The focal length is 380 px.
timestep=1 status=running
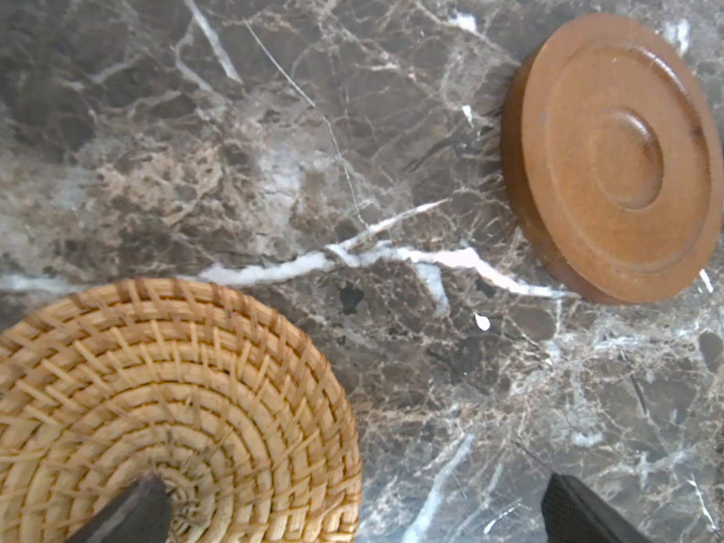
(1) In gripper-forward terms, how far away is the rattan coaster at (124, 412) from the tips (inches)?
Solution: 0.4 inches
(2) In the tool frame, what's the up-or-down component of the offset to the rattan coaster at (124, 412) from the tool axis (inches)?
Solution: up 0.8 inches
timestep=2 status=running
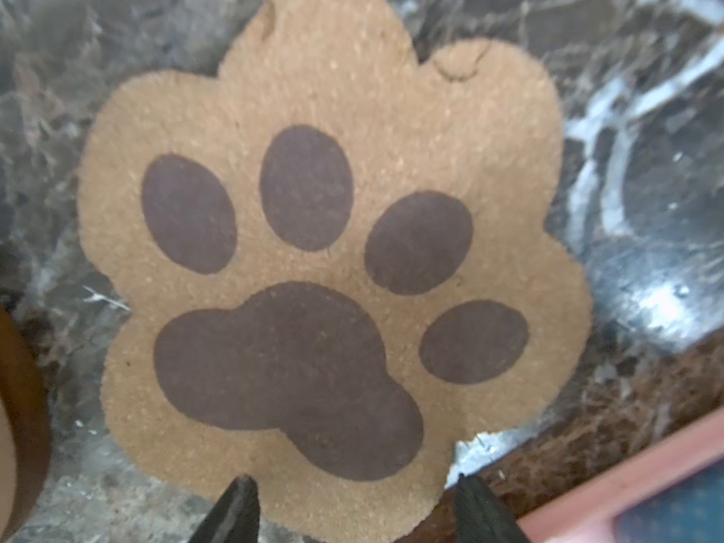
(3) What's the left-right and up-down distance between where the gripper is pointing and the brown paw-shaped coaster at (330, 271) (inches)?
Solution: left 0.2 inches / up 2.0 inches
